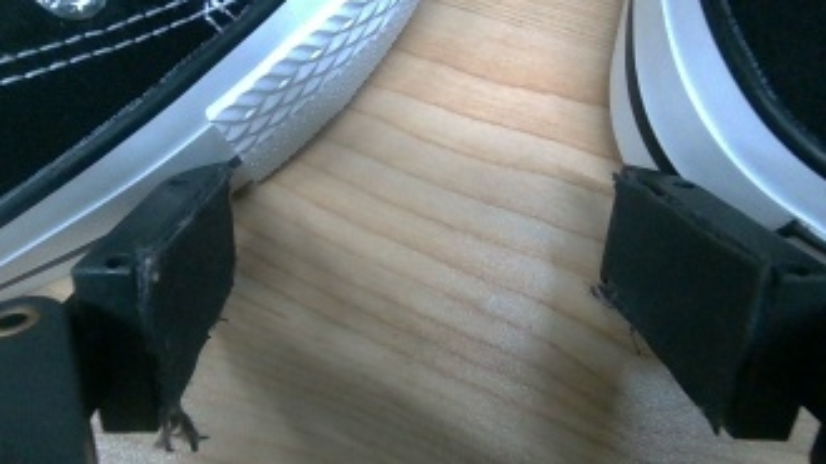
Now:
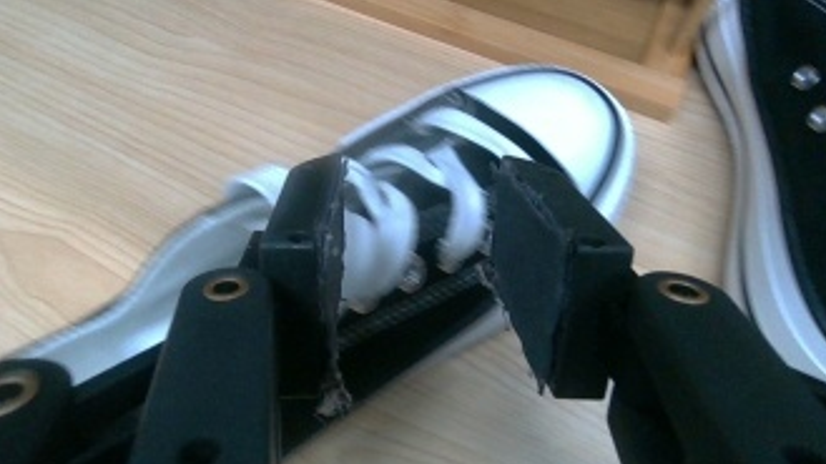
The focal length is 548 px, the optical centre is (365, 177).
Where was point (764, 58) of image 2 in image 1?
out of view
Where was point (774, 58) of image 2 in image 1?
out of view
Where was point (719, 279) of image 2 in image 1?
[605, 85]
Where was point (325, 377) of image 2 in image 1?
on the gripper
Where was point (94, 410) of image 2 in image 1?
on the gripper
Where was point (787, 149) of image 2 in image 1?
out of view
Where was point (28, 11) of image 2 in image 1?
out of view
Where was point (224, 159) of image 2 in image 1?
out of view
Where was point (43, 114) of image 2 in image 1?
out of view
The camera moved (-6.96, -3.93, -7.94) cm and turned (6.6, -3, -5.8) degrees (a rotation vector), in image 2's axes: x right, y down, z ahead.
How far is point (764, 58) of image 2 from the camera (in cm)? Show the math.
Same point in image 1: out of view, so can't triangulate
Estimated depth ≈ 21.9 cm
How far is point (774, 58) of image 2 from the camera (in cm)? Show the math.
Same point in image 1: out of view, so can't triangulate
Estimated depth ≈ 21.6 cm
